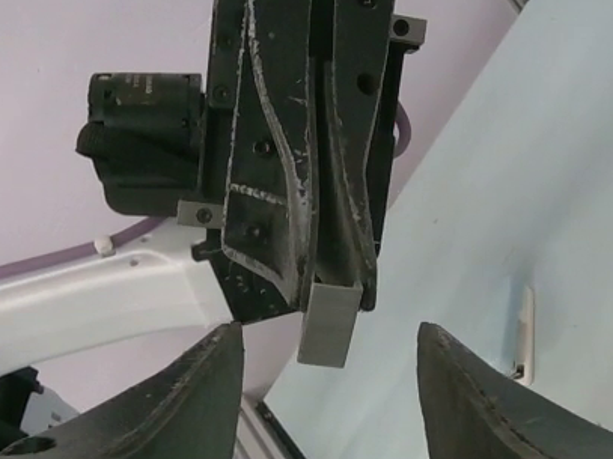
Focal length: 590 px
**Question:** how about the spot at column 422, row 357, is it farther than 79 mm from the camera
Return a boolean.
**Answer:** True

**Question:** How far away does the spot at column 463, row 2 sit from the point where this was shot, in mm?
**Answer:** About 816 mm from the camera.

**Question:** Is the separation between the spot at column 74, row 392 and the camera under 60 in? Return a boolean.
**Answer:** True

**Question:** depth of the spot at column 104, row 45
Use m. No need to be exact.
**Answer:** Roughly 0.67 m.

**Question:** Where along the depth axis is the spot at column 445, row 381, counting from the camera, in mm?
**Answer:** Depth: 106 mm.

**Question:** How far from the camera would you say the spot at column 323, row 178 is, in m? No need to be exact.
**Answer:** 0.19 m or so.

